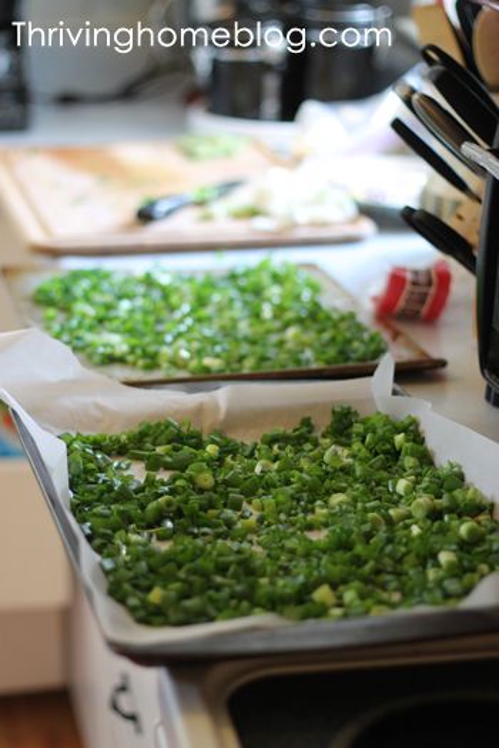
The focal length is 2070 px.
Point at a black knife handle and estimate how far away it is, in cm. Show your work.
Position in the image: (432, 158)
Opposite edges: (392, 121), (479, 201)
Size in the image = √((479 − 392)² + (201 − 121)²) = 118 px
True size ≈ 11.2 cm
Depth = focal length × true size ÷ size in the image = 2070 × 11.2 ÷ 118 = 196.5 cm
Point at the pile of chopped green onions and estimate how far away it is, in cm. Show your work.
Position in the image: (204, 319)
Opposite edges: (36, 302), (381, 336)
Size in the image = √((381 − 36)² + (336 − 302)²) = 347 px
True size ≈ 35.8 cm
Depth = focal length × true size ÷ size in the image = 2070 × 35.8 ÷ 347 = 213.6 cm
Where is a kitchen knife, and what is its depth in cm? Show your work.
Position in the image: (184, 201)
Opposite edges: (137, 215), (243, 183)
Size in the image = √((243 − 137)² + (215 − 183)²) = 111 px
True size ≈ 13.3 cm
Depth = focal length × true size ÷ size in the image = 2070 × 13.3 ÷ 111 = 248.0 cm
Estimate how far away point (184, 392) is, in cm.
192.1
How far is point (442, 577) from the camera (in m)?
1.623
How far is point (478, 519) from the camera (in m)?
1.718
